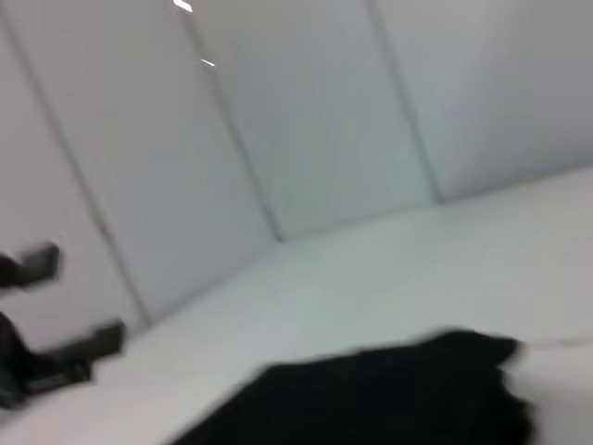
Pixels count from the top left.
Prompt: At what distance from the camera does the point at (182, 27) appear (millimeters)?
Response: 1176 millimeters, roughly.

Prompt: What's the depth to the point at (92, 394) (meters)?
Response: 0.761 meters or so.

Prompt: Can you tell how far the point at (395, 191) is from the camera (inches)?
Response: Estimated at 44.5 inches.

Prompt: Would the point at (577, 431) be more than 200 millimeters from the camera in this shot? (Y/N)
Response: Y

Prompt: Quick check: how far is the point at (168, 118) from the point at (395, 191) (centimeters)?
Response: Close to 47.6 centimeters.

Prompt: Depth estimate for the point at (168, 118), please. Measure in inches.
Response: The point at (168, 118) sits about 44.1 inches away.

